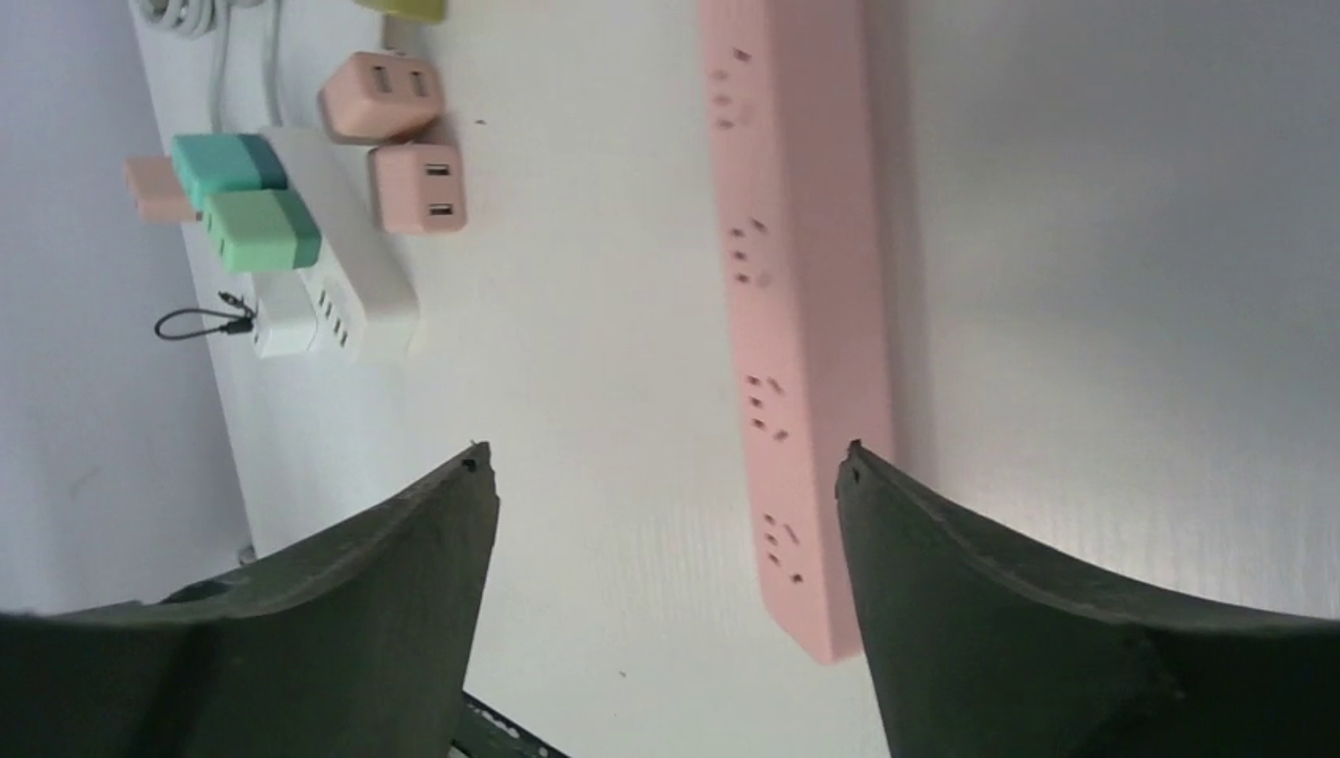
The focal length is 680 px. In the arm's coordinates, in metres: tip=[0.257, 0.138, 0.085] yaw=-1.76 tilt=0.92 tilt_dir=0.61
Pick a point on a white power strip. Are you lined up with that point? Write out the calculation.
White power strip: pixel (361, 292)
Going straight down, the gripper lands at: (781, 407)
Error right in the image ≈ -0.272 m
Error up in the image ≈ -0.005 m (as if seen from straight overhead; perspective puts the point's pixel above the landing spot)
Image right, in the arm's axes = (cos(yaw), sin(yaw)) = (cos(-1.76), sin(-1.76)) = (-0.188, -0.982)
Image up, in the arm's axes = (-sin(yaw), cos(yaw)) = (0.982, -0.188)
Move = error right * image right + error up * image up = -0.272 * (-0.188, -0.982) + (-0.005) * (0.982, -0.188) = (0.046, 0.268) m
Goal = tip + move = (0.257, 0.138) + (0.046, 0.268) = (0.303, 0.406) m
Length of the move = sqrt(0.046^2 + 0.268^2) = 0.272 m
Lined up (within 0.02 m)? 0.272 >= 0.02, so no
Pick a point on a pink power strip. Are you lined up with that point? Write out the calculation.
Pink power strip: pixel (794, 141)
Going straight down, the gripper lands at: (781, 407)
Error right in the image ≈ -0.001 m
Error up in the image ≈ 0.066 m
Image right, in the arm's axes = (cos(yaw), sin(yaw)) = (cos(-1.76), sin(-1.76)) = (-0.188, -0.982)
Image up, in the arm's axes = (-sin(yaw), cos(yaw)) = (0.982, -0.188)
Move = error right * image right + error up * image up = -0.001 * (-0.188, -0.982) + 0.066 * (0.982, -0.188) = (0.065, -0.011) m
Goal = tip + move = (0.257, 0.138) + (0.065, -0.011) = (0.322, 0.127) m
Length of the move = sqrt(0.065^2 + (-0.011)^2) = 0.066 m
Lined up (within 0.02 m)? 0.066 >= 0.02, so no
